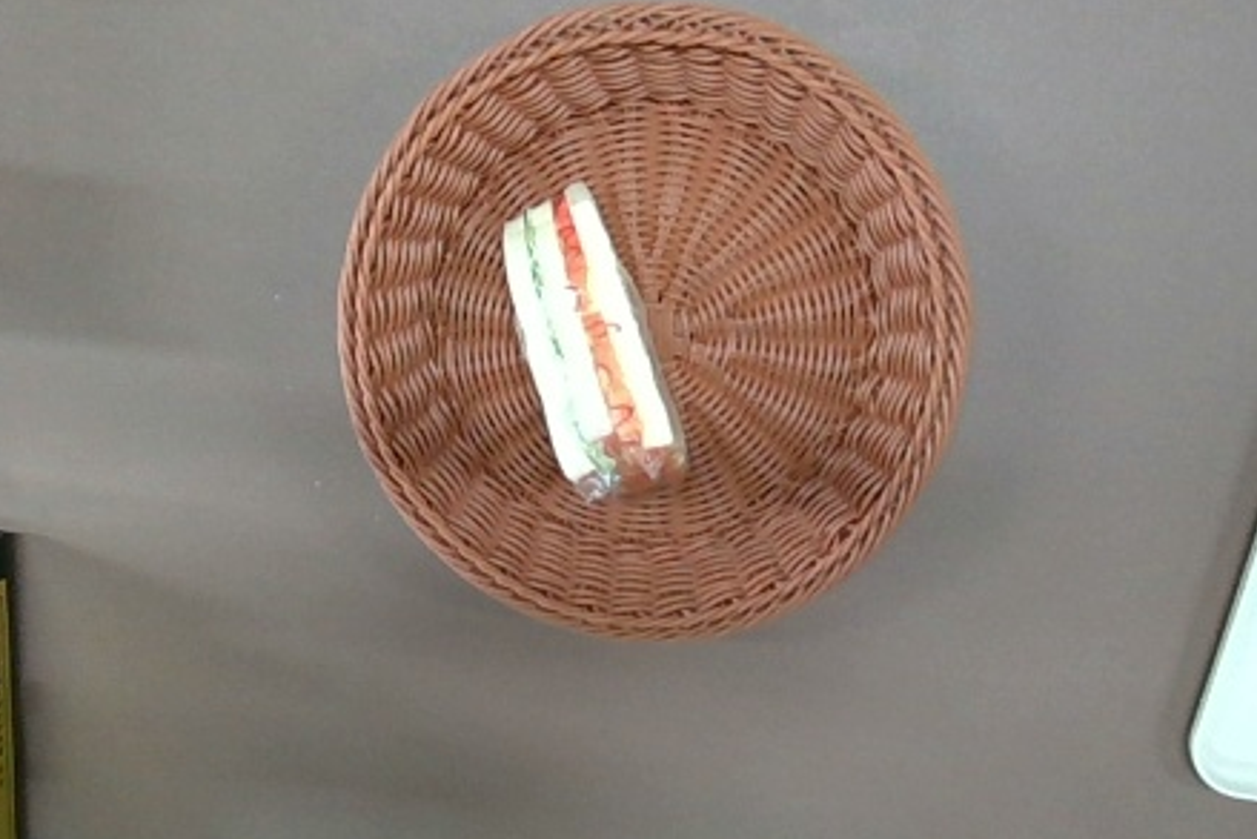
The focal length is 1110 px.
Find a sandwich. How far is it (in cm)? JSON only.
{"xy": [591, 342], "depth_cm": 47.6}
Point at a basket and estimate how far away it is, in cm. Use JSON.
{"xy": [854, 156], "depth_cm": 50.1}
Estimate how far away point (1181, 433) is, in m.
0.568
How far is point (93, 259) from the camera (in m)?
0.576
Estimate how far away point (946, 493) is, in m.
0.584
